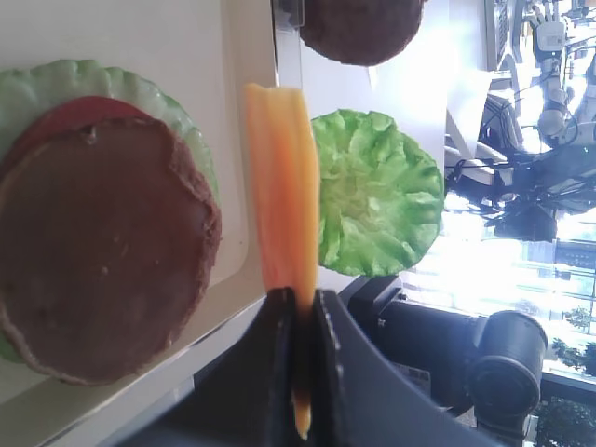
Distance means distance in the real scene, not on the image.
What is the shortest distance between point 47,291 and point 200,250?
6.0 cm

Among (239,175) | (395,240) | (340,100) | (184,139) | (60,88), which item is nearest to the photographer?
(60,88)

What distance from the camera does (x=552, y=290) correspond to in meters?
3.675

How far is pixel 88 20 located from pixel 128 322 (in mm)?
122

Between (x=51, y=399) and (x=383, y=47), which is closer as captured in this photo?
(x=51, y=399)

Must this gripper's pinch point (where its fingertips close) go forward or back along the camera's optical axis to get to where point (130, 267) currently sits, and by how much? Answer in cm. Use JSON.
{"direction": "forward", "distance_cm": 3.9}

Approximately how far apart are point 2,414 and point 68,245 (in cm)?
7.9

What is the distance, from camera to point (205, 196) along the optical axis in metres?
0.185

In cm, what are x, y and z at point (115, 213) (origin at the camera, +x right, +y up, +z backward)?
(-6.1, -0.3, -15.3)

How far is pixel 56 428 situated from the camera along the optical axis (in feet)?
0.545

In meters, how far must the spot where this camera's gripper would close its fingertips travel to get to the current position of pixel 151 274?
0.072

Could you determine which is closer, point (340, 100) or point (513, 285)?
point (340, 100)

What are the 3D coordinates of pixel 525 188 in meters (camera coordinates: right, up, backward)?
(0.667, 0.045, -1.355)

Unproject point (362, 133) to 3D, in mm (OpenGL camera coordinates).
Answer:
(41, 45, -295)

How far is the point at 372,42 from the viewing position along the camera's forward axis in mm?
273

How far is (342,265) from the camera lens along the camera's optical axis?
1.084ft

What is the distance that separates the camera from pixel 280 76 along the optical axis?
0.292m

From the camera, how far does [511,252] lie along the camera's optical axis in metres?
3.692

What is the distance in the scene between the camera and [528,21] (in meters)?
1.460

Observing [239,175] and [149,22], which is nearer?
[149,22]

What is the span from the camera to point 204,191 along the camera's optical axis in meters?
0.184

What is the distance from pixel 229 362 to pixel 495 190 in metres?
1.441

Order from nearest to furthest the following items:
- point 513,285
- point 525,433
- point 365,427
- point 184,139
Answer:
point 365,427 < point 184,139 < point 525,433 < point 513,285

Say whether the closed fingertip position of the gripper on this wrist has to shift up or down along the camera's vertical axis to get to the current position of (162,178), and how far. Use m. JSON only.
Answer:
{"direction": "up", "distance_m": 0.037}

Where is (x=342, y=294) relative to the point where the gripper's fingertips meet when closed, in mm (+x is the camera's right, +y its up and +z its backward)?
(41, -62, -329)

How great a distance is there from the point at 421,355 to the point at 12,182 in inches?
16.30

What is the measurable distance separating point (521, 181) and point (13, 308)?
143.9cm
